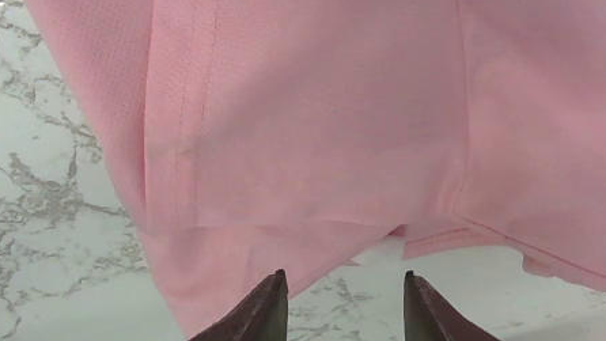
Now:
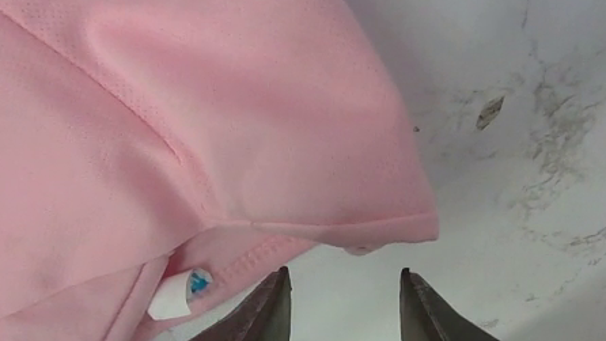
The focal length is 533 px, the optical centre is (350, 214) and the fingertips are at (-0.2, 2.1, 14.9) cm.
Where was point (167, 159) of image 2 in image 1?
[457, 161]
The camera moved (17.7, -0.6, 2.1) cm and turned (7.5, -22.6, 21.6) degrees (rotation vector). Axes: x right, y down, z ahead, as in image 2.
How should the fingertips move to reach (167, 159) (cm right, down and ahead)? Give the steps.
In image 1: (457, 161)
Lens distortion: small
With the camera's turn undone = (457, 161) rotated by (-7.5, 22.6, -21.6) degrees = (681, 142)
Shift in x = 681 - 167 = 514 px
Pixels from centre = 681 - 350 = 331 px
Depth = (focal length × move right - pixels from centre × move ahead) / shift = (533 × 17.7 - 331 × 2.1) / 514 = (9434.1 - 695.1) / 514 = 8739 / 514 = 17.0 cm
Right of the camera = (x - centre x) × depth / focal length = (167 - 350) × 17.0 / 533 = -5.8 cm
Down from the camera = (y - centre y) × depth / focal length = (159 - 214) × 17.0 / 533 = -1.8 cm
Offset = (right, down, depth) - fingertips = (-5.8, -1.8, 17.0) - (-0.2, 2.1, 14.9) = (-5.6, -3.9, 2.1) cm
Between the fingers? no
